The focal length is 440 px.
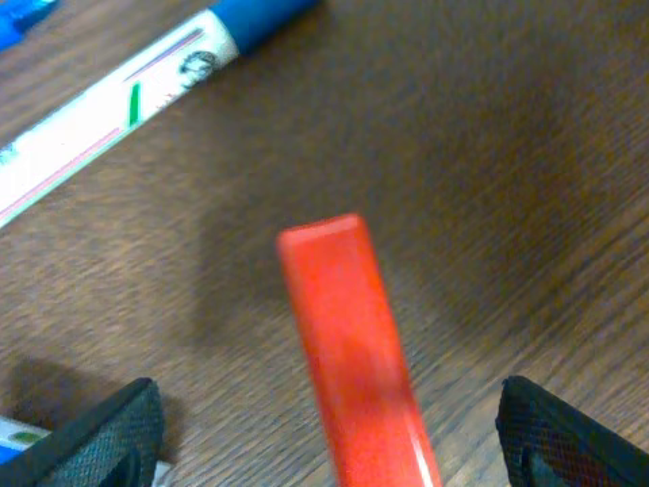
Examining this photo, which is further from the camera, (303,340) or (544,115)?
(544,115)

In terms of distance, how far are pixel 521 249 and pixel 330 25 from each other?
0.307ft

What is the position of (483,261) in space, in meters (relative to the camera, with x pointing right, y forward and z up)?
(0.048, 0.131, -0.005)

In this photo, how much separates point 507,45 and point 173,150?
113 mm

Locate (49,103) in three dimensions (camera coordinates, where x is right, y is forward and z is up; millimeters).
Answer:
(-87, 139, 44)

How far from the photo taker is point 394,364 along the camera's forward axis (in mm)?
94

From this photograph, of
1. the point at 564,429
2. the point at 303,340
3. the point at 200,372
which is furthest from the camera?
the point at 200,372

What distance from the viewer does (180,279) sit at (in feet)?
0.43

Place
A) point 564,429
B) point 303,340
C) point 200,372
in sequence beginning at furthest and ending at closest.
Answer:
point 200,372 > point 303,340 > point 564,429

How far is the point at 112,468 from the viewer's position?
0.08m

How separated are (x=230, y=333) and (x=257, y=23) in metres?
0.09

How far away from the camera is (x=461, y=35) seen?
5.58 inches

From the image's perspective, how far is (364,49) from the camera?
0.464 feet

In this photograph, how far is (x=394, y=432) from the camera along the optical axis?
9.0 cm

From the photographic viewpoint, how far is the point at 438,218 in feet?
0.44

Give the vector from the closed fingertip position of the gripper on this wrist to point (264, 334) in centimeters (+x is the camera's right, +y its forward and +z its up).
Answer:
(-1.9, 3.3, 0.7)

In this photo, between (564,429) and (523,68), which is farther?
(523,68)

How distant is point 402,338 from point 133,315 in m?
0.08

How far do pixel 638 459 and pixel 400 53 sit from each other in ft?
0.41

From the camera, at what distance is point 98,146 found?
12.9 cm

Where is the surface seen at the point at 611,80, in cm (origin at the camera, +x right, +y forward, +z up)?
(9.3, 13.9, 5.3)

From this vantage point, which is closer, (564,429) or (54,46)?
(564,429)

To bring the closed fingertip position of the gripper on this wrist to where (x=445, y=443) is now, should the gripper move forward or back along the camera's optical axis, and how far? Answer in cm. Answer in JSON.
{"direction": "forward", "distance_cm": 2.8}

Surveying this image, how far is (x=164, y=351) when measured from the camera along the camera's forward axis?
0.420ft

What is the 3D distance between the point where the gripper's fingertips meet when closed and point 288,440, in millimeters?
38

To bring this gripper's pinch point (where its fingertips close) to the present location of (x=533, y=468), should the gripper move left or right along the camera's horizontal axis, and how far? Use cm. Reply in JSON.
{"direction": "right", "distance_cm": 3.8}
